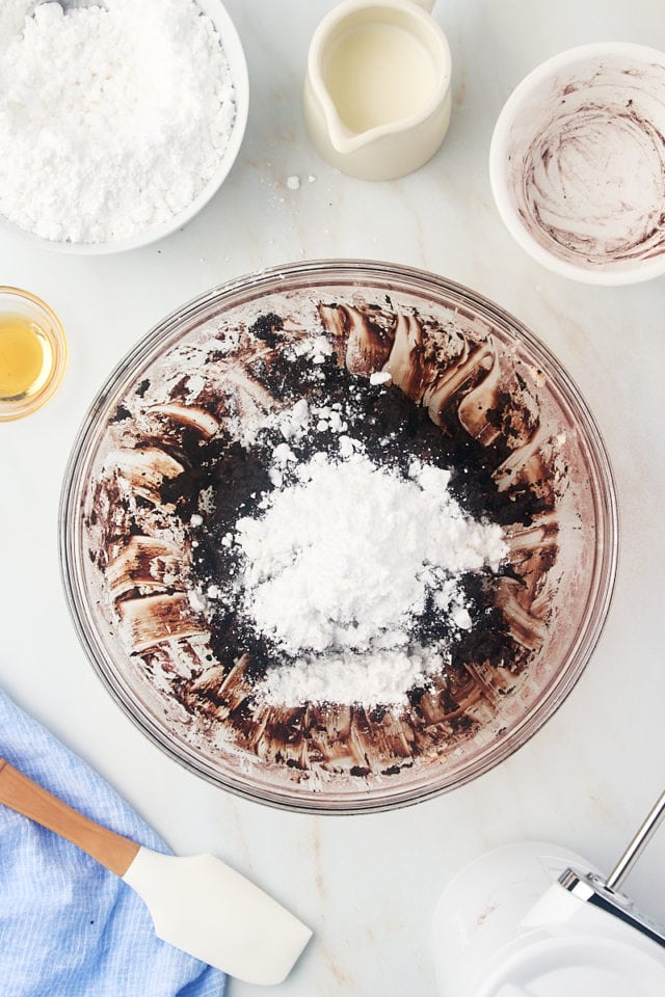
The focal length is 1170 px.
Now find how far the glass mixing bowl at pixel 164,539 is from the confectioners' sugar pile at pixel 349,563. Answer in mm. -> 97
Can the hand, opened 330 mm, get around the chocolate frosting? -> Yes
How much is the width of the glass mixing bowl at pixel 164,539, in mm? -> 250
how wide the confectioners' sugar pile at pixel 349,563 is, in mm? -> 130
